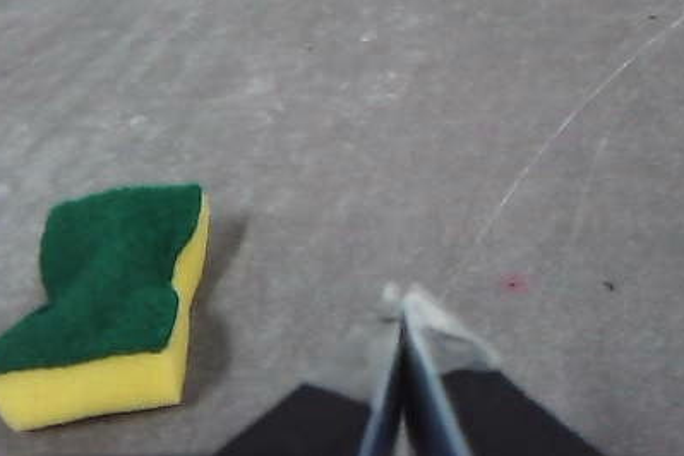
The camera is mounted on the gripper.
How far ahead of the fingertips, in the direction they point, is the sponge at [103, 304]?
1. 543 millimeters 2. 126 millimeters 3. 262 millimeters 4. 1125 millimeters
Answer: 2
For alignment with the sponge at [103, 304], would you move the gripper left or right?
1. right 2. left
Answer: 2
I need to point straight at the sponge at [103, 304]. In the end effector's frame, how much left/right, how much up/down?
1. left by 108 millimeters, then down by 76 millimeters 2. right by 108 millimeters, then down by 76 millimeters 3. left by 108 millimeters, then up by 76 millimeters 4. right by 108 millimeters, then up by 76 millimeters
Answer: 1
